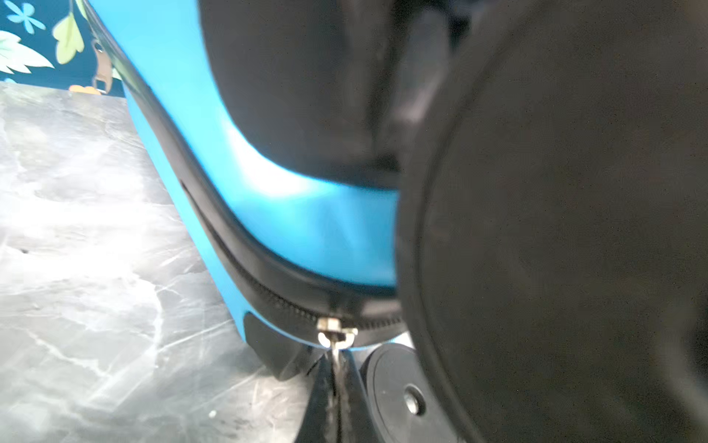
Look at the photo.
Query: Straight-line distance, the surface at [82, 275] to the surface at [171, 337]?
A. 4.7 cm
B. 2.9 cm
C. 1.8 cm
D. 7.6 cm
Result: D. 7.6 cm
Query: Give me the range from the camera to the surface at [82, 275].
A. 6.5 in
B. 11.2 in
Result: A. 6.5 in
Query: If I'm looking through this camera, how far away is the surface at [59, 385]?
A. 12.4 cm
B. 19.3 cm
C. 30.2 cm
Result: A. 12.4 cm
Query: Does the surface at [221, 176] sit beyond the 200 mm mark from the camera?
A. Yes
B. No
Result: B. No
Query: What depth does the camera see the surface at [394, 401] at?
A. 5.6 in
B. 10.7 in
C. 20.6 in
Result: A. 5.6 in
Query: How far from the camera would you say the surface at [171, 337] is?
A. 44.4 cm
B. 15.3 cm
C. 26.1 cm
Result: B. 15.3 cm
